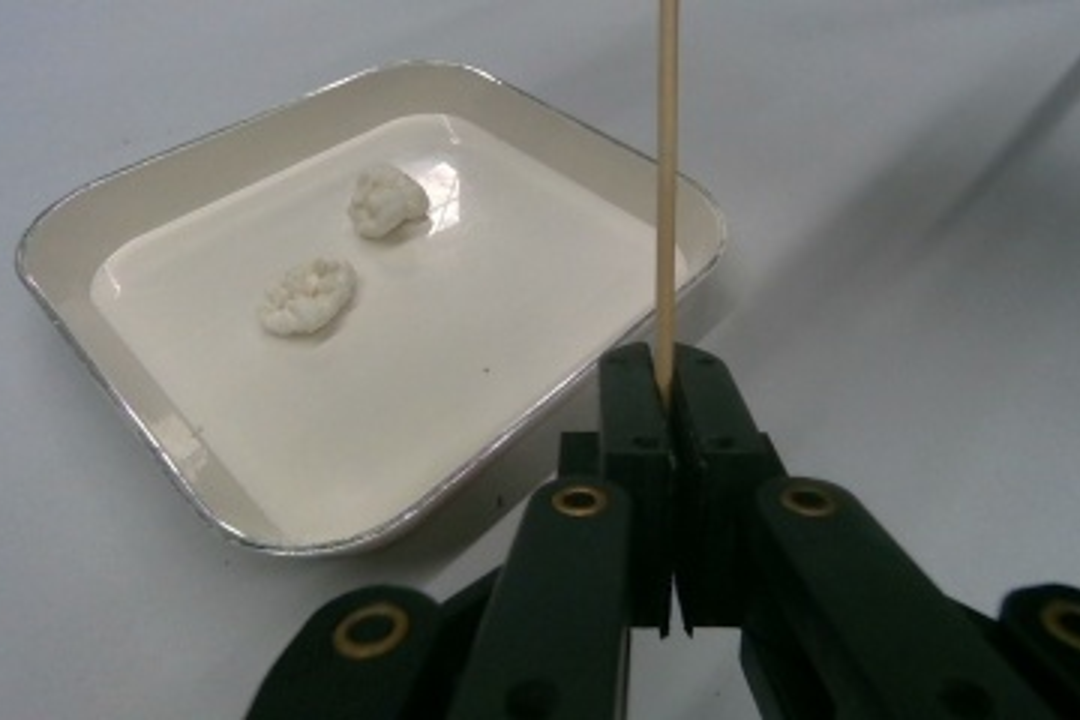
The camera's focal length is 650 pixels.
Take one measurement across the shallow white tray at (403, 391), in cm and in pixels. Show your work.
Real span ≈ 15.1 cm
Opposite edges: (143, 432), (559, 112)
Apparent span = √((559 - 143)² + (432 - 112)²) = 525 px
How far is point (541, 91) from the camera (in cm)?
26.4
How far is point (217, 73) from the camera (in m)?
0.265
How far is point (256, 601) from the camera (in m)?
0.131
